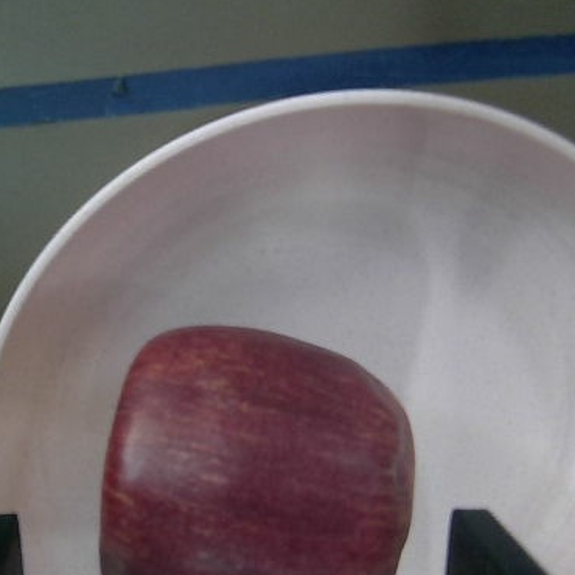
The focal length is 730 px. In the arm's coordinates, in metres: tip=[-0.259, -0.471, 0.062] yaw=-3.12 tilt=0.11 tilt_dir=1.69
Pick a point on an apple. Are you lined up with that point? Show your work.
Apple: at (258, 474)
Going straight down, the gripper lands at: (232, 535)
Gap right in the picture: about 0.004 m
Gap up in the picture: about 0.020 m
Picture right, in the arm's axes = (cos(yaw), sin(yaw)) = (cos(-3.12), sin(-3.12)) = (-1.000, -0.022)
Picture up, in the arm's axes = (-sin(yaw), cos(yaw)) = (0.022, -1.000)
Move = gap right * picture right + gap up * picture up = 0.004 * (-1.000, -0.022) + 0.020 * (0.022, -1.000) = (-0.004, -0.020) m
Target = tip + move = (-0.259, -0.471) + (-0.004, -0.020) = (-0.263, -0.491) m
Length of the move = sqrt((-0.004)^2 + (-0.020)^2) = 0.02040 m
Lined up (within 0.02 m)? 0.02040 >= 0.02, so no
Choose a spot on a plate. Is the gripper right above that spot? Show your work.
Plate: at (428, 236)
Going straight down, the gripper lands at: (232, 535)
Gap right in the picture: about 0.055 m
Gap up in the picture: about 0.056 m
Picture right, in the arm's axes = (cos(yaw), sin(yaw)) = (cos(-3.12), sin(-3.12)) = (-1.000, -0.022)
Picture up, in the arm's axes = (-sin(yaw), cos(yaw)) = (0.022, -1.000)
Move = gap right * picture right + gap up * picture up = 0.055 * (-1.000, -0.022) + 0.056 * (0.022, -1.000) = (-0.054, -0.057) m
Target = tip + move = (-0.259, -0.471) + (-0.054, -0.057) = (-0.313, -0.528) m
Length of the move = sqrt((-0.054)^2 + (-0.057)^2) = 0.079 m
Lined up (within 0.02 m)? 0.079 >= 0.02, so no
